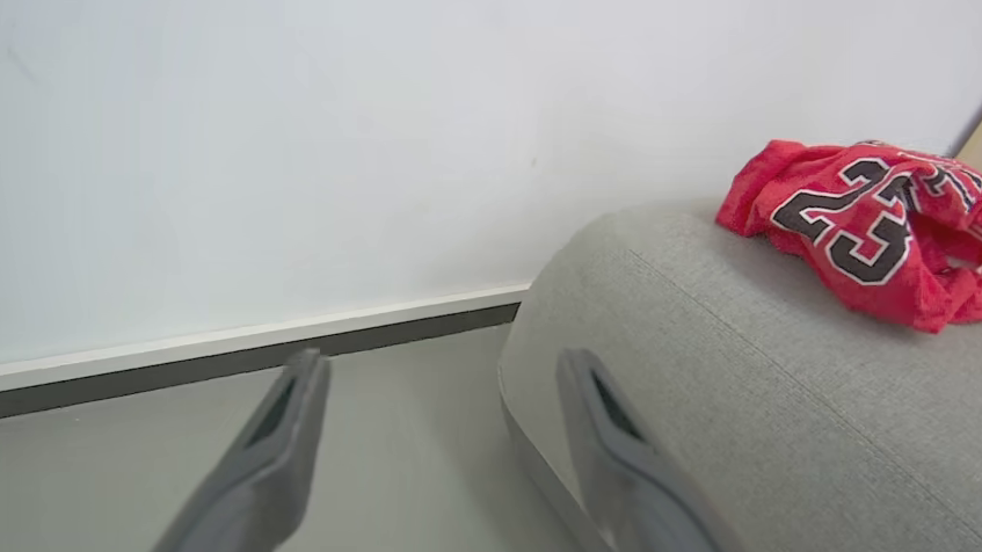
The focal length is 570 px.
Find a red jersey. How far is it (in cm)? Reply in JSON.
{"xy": [860, 227], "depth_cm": 37.0}
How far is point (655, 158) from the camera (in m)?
0.846
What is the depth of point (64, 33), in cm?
42.5
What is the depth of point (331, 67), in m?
0.539
